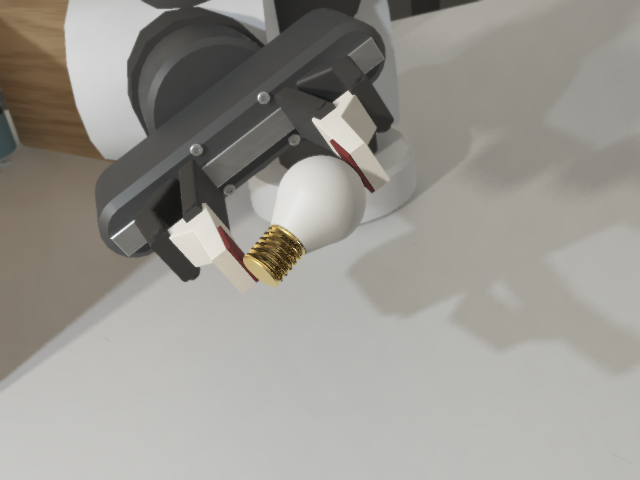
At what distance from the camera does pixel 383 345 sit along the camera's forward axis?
41.9 centimetres

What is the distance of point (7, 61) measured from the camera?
28.93 inches

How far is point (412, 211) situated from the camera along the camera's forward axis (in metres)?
0.549

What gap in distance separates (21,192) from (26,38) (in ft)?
0.480

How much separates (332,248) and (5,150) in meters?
0.432

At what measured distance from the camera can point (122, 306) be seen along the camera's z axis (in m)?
0.492

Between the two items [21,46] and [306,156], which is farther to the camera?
[21,46]

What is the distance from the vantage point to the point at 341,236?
8.95 inches

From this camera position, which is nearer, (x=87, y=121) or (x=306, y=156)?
(x=87, y=121)

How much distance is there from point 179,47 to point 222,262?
5.69 inches

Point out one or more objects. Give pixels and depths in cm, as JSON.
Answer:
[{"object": "bulb", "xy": [308, 216], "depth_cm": 22.0}]

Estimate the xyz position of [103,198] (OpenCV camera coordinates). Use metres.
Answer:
(-0.090, -0.017, 0.309)

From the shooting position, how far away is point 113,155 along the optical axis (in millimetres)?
440

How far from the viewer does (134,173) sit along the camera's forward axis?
12.11 inches

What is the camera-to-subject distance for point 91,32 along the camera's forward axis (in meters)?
0.402

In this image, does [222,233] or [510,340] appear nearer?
[222,233]

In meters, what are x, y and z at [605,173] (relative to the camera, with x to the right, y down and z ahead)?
(0.215, -0.050, 0.558)

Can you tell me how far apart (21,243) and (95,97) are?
0.236 m
